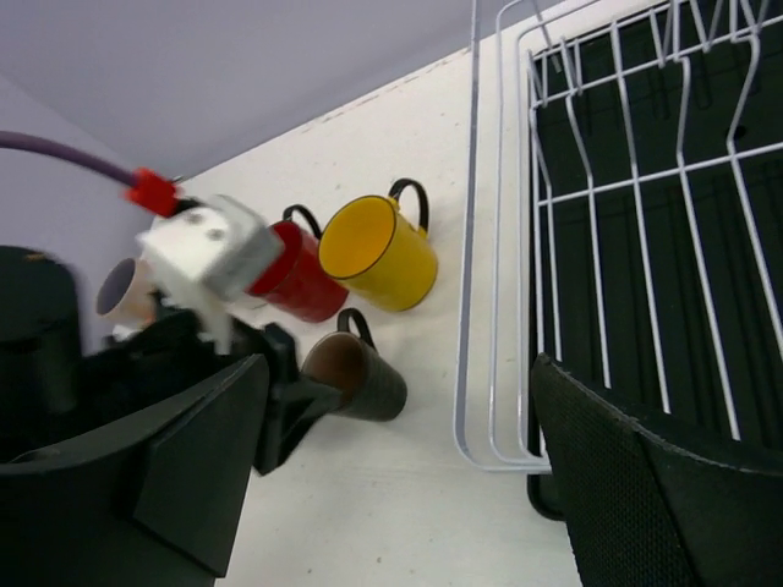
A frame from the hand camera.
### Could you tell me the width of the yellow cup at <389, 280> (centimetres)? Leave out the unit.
10.1

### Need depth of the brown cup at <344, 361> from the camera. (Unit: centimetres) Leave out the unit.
41.5

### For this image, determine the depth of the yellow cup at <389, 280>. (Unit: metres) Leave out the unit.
0.430

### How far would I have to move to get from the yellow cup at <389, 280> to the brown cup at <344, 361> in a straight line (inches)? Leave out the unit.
3.2

